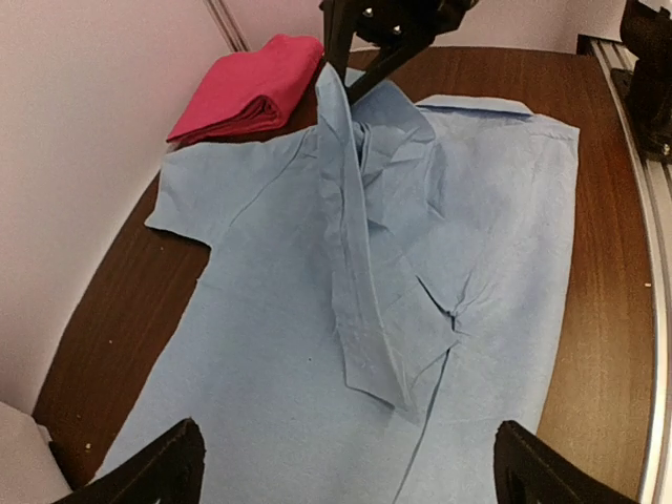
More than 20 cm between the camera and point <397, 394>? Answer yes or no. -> yes
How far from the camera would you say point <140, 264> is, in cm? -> 43.7 cm
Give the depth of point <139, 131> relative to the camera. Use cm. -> 52.9 cm
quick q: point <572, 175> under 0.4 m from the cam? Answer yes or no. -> yes
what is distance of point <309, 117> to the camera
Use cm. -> 49.3 cm
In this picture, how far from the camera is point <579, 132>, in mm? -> 313 mm
